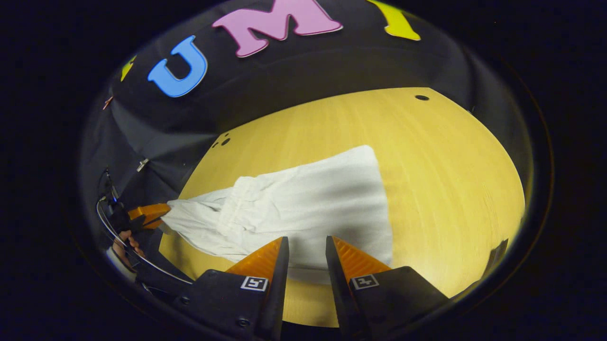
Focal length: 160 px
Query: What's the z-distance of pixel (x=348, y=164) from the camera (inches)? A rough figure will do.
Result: 10 inches
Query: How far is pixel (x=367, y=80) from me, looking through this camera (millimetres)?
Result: 445 millimetres
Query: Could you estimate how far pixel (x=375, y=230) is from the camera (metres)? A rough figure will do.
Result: 0.17 metres
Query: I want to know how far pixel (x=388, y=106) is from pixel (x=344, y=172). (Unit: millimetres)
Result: 337 millimetres
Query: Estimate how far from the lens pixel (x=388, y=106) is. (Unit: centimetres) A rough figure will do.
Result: 38 centimetres
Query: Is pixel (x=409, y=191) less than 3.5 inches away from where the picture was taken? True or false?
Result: false
